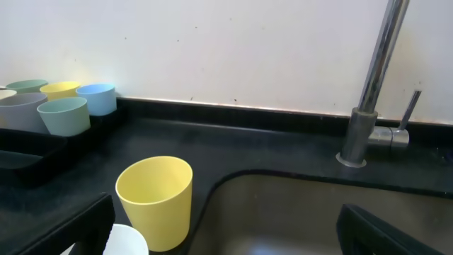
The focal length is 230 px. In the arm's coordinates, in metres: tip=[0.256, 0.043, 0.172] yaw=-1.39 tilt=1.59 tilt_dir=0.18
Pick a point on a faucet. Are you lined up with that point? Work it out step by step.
Faucet: at (364, 134)
Spot straight below the gripper: below the picture
Offset right in the picture ≈ 0.210 m
Offset up in the picture ≈ 0.251 m
Picture right, in the arm's axes = (cos(yaw), sin(yaw)) = (cos(-1.39), sin(-1.39)) = (0.180, -0.984)
Picture up, in the arm's axes = (-sin(yaw), cos(yaw)) = (0.984, 0.180)
Move = offset right × picture right + offset up × picture up = 0.210 × (0.180, -0.984) + 0.251 × (0.984, 0.180) = (0.285, -0.161) m
Goal = tip + move = (0.256, 0.043) + (0.285, -0.161) = (0.541, -0.118) m
Length of the move = √(0.285² + (-0.161)²) = 0.327 m
Lined up (within 0.02 m)? 0.327 ≥ 0.02, so no
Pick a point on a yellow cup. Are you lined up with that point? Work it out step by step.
Yellow cup: at (153, 187)
Spot straight below the gripper: below the picture
Offset right in the picture ≈ -0.092 m
Offset up in the picture ≈ 0.140 m
Picture right, in the arm's axes = (cos(yaw), sin(yaw)) = (cos(-1.39), sin(-1.39)) = (0.180, -0.984)
Picture up, in the arm's axes = (-sin(yaw), cos(yaw)) = (0.984, 0.180)
Move = offset right × picture right + offset up × picture up = -0.092 × (0.180, -0.984) + 0.140 × (0.984, 0.180) = (0.121, 0.116) m
Goal = tip + move = (0.256, 0.043) + (0.121, 0.116) = (0.377, 0.159) m
Length of the move = √(0.121² + 0.116²) = 0.168 m
Lined up (within 0.02 m)? 0.168 ≥ 0.02, so no
